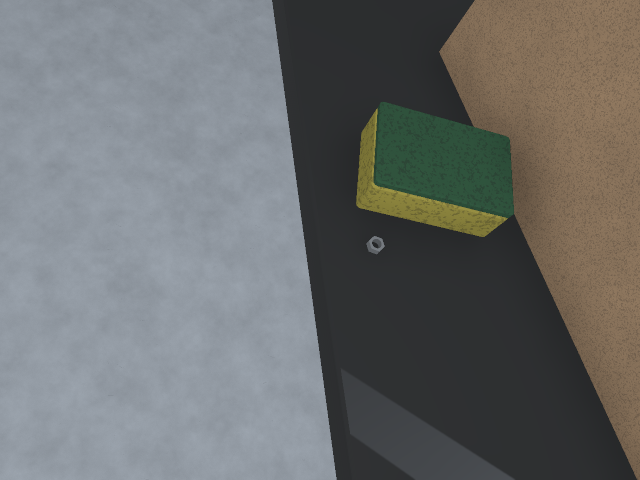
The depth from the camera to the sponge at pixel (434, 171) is 39.2 cm.
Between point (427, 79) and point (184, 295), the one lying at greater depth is point (184, 295).
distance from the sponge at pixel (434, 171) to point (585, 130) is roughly 9.3 cm
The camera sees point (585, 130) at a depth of 37.6 cm.
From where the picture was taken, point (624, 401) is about 38.6 cm away.
